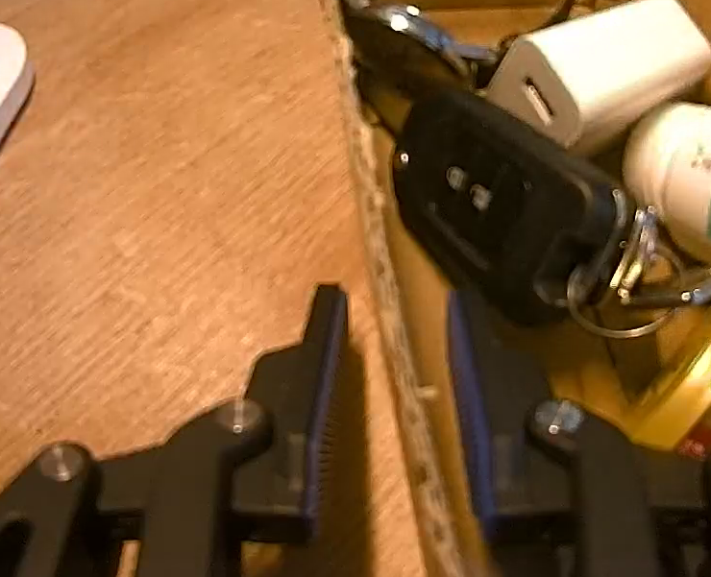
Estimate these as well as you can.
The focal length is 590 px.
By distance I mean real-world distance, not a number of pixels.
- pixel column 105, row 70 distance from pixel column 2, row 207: 6 centimeters
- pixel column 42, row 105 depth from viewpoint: 17 centimeters
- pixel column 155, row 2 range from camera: 20 centimeters
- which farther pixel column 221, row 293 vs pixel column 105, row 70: Pixel column 105, row 70
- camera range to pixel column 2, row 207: 15 centimeters
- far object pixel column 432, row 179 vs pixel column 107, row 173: Pixel column 107, row 173
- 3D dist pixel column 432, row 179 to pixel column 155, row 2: 14 centimeters
